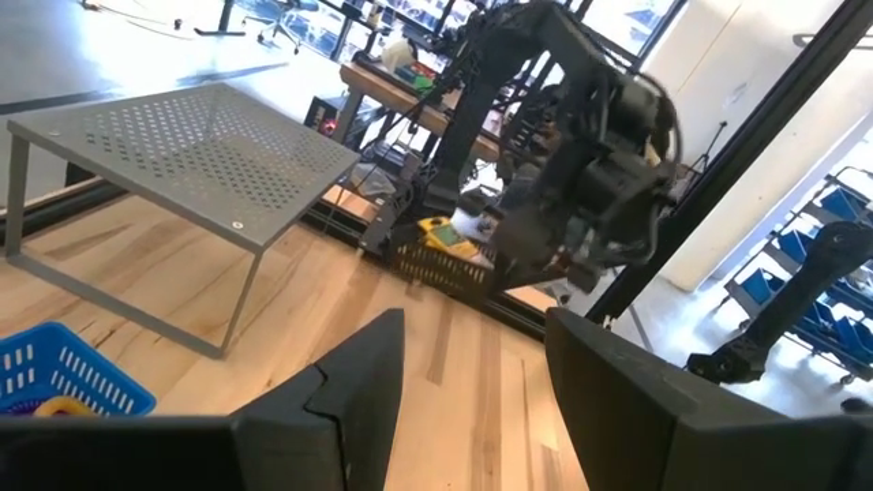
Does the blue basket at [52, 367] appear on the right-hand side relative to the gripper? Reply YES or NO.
NO.

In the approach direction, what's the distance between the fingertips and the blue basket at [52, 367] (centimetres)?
19.9

